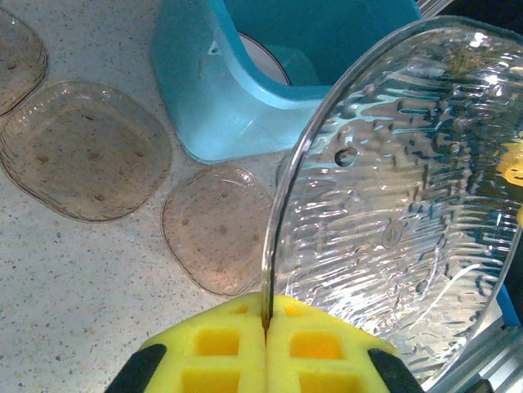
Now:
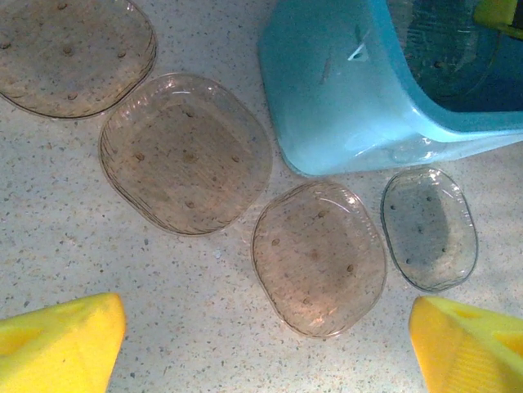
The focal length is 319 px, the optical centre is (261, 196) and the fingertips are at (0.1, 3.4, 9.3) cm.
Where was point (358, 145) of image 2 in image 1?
[236, 125]
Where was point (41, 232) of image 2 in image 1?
out of view
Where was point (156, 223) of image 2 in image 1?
[67, 215]
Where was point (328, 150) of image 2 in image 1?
[215, 134]
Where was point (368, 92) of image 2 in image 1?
[229, 79]
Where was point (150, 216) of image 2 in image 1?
[60, 210]
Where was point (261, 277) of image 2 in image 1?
[176, 254]
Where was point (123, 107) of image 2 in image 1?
[19, 113]
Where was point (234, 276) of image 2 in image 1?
[149, 256]
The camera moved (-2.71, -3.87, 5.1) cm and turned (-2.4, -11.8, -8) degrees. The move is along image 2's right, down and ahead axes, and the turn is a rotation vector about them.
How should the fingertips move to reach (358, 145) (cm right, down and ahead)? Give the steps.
Same point in image 1: (236, 125)
Lens distortion: small
Without the rotation = (236, 125) rotated by (2.4, 11.8, 8) degrees = (313, 112)
Shift in x = 313 − 358 = -45 px
Pixels from centre = 313 − 261 = 52 px
Depth = (focal length × move right − pixels from centre × move ahead) ÷ shift = (319 × (-2.71) − 52 × 5.1) ÷ (-45) = (-864.49 − 265.2) ÷ (-45) = -1129.69 ÷ (-45) = 25.1 cm
Right of the camera = (x − centre x) × depth ÷ focal length = (358 − 261) × 25.1 ÷ 319 = 7.6 cm
Down from the camera = (y − centre y) × depth ÷ focal length = (145 − 196) × 25.1 ÷ 319 = -4.0 cm
Offset = (right, down, depth) − fingertips = (7.6, -4.0, 25.1) − (0.1, 3.4, 9.3) = (7.5, -7.4, 15.8) cm
Would the fingertips close on that exact spot? no
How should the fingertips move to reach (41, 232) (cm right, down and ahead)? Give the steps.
Same point in image 1: out of view, so can't triangulate
Depth by eye ≈ 24.9 cm
Right of the camera ≈ -17.4 cm
Down from the camera ≈ 2.8 cm
Offset = (right, down, depth) − fingertips = (-17.4, 2.8, 24.9) − (0.1, 3.4, 9.3) = (-17.5, -0.6, 15.6) cm
Would the fingertips close on that exact spot? no
